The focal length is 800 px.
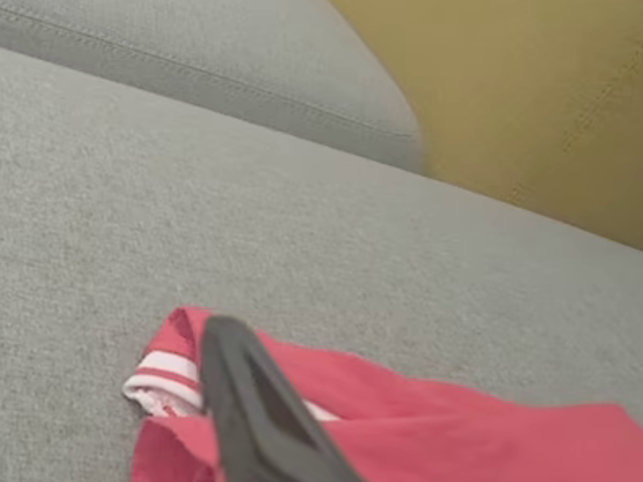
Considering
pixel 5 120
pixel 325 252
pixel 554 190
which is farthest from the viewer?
pixel 554 190

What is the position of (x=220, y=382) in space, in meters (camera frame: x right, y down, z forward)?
(-0.012, 0.017, 0.096)

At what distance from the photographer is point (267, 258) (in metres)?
0.347

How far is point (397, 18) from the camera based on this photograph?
96.4 cm

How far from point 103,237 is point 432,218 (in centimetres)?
23.8

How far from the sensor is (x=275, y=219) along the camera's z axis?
380 mm

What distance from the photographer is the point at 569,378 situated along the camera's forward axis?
404 mm

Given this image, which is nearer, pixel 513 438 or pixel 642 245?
pixel 513 438

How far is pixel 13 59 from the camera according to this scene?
0.403 metres

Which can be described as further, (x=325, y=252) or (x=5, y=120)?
(x=325, y=252)

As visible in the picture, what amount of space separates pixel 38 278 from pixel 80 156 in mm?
95

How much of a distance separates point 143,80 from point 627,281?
0.355 meters

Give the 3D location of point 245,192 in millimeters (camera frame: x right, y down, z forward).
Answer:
(-35, -23, 389)

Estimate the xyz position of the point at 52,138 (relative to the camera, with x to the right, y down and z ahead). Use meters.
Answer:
(-0.114, -0.046, 0.338)

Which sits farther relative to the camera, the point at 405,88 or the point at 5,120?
the point at 405,88

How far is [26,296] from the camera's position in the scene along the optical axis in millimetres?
248

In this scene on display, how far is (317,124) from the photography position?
0.719 meters

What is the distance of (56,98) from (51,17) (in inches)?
8.90

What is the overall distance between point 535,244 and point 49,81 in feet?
1.007

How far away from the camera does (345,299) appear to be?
353 millimetres

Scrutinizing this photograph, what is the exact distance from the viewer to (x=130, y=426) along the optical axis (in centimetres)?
23.2

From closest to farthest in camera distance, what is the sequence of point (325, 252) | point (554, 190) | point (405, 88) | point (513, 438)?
point (513, 438)
point (325, 252)
point (554, 190)
point (405, 88)

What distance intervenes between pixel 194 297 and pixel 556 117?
22.07 inches
